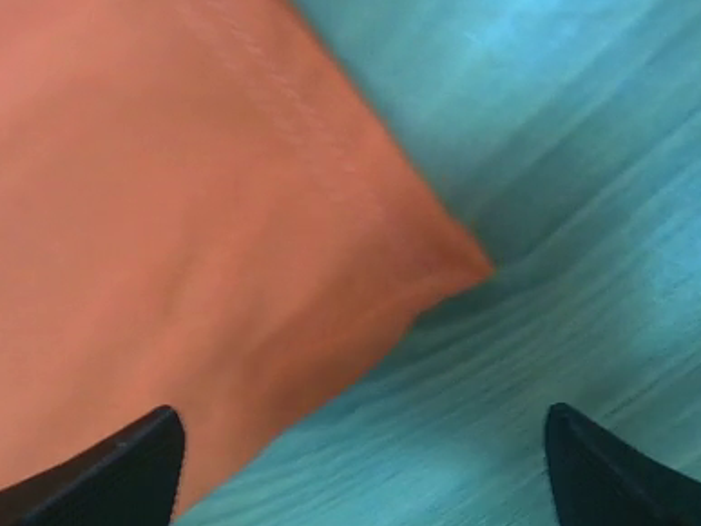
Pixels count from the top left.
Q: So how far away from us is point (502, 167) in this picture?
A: 0.149 meters.
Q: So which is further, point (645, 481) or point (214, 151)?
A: Point (214, 151).
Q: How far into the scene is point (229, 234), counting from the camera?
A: 0.165 meters.
